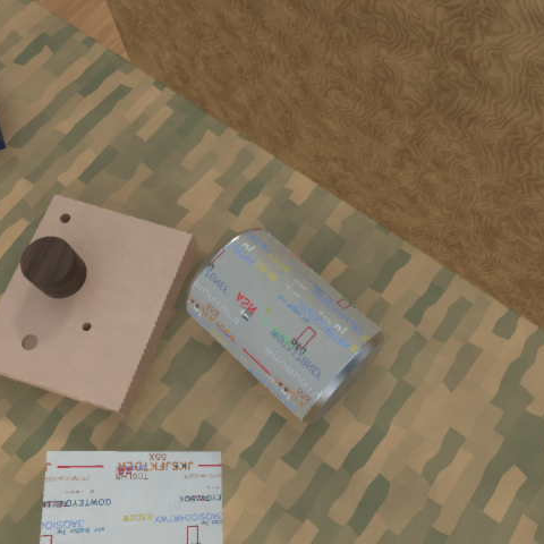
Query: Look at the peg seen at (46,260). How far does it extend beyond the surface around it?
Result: 2.7 cm
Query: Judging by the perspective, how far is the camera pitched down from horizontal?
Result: 69 deg
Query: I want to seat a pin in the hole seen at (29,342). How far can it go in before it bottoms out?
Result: 0.4 cm
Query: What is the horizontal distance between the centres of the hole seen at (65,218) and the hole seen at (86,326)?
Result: 8.3 cm
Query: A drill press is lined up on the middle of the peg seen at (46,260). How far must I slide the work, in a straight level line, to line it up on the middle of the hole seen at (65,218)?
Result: 4.3 cm
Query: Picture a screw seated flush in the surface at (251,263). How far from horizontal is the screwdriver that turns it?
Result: 80 deg
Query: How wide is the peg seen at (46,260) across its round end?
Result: 3.4 cm
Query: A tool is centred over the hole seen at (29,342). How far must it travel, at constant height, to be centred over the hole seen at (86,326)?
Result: 3.8 cm
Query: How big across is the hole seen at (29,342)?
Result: 1.1 cm
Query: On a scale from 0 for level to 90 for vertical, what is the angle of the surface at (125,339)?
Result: 0 deg
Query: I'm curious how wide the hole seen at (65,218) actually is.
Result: 0.7 cm
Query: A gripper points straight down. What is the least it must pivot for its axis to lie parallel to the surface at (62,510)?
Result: 56 deg
